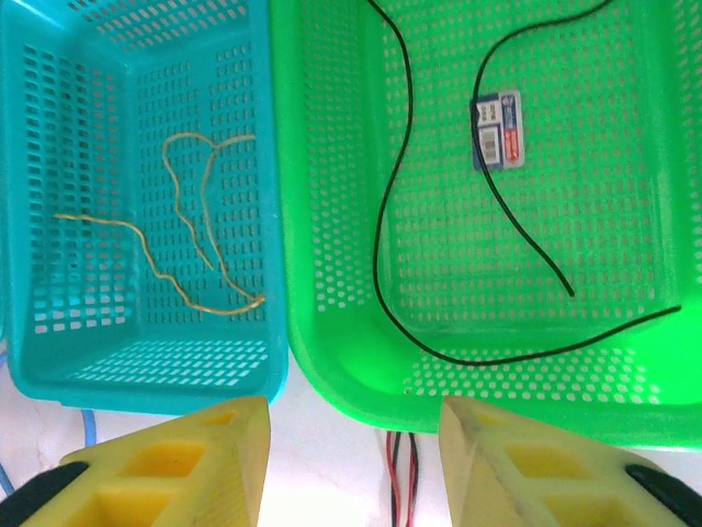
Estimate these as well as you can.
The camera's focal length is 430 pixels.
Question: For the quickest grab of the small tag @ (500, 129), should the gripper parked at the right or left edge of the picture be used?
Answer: right

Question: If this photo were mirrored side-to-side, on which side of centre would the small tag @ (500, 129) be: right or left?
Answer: left

